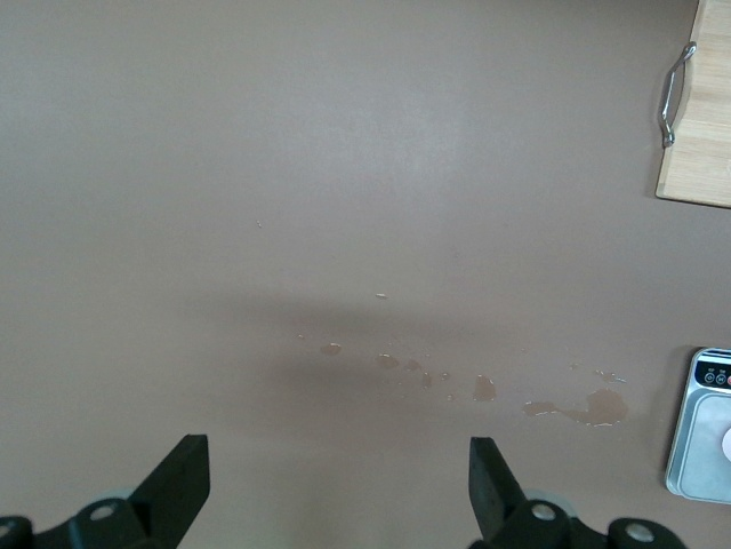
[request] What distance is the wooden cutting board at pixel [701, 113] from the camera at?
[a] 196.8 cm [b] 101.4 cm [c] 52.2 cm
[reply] c
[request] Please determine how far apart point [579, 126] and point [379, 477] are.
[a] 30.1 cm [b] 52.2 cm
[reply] b
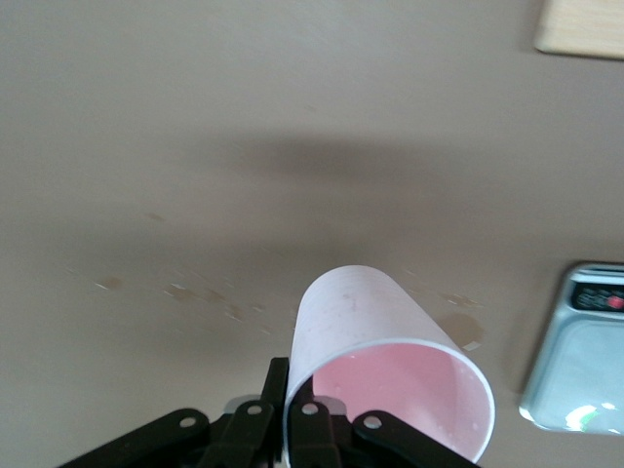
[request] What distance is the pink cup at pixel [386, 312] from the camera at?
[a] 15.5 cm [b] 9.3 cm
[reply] a
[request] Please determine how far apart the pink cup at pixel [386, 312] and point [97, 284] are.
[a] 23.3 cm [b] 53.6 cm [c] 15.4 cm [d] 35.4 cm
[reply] d
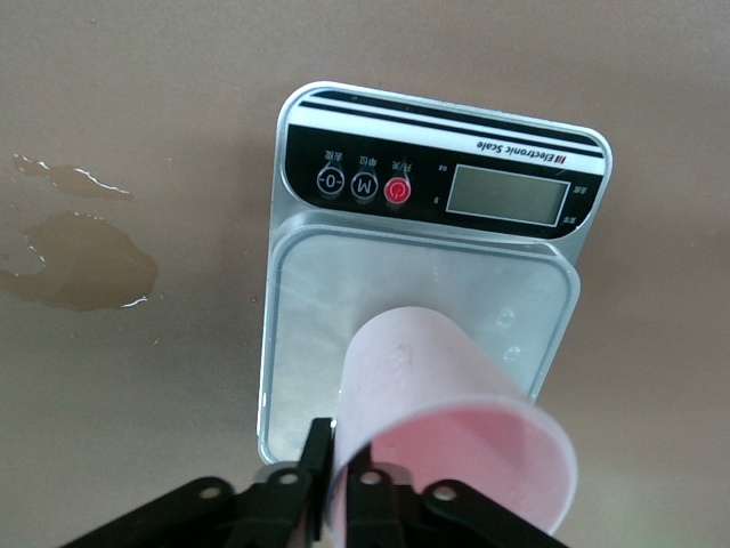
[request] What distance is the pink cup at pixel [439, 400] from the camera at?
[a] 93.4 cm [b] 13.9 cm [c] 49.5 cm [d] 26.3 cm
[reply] b
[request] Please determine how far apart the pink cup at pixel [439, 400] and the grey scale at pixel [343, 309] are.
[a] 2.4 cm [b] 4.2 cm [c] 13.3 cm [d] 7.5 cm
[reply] d
